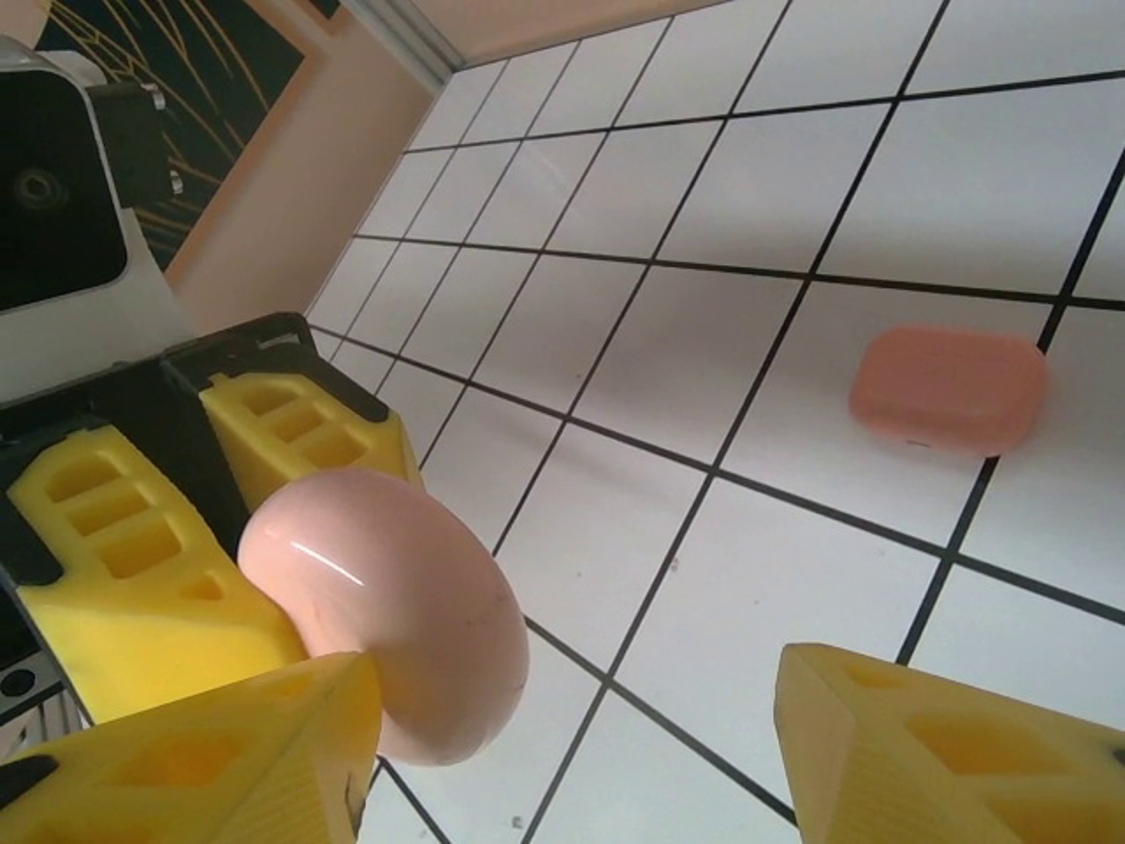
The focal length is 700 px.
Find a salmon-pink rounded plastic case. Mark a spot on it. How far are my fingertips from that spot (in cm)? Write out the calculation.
Where the fingertips would meet: pixel (577, 685), depth ~ 9.3 cm
Salmon-pink rounded plastic case: pixel (950, 389), depth ~ 23.4 cm
Forward = object depth - fingertip depth = 23.4 - 9.3 = 14.1 cm
Right of the fingertips ~ 12.9 cm
Down from the fingertips ~ -4.8 cm
Distance = sqrt(forward**2 + right**2 + down**2) = sqrt(14.1**2 + 12.9**2 + (-4.8)**2) = 19.7 cm
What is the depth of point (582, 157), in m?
0.481
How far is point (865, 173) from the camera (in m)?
0.322
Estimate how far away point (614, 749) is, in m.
0.276
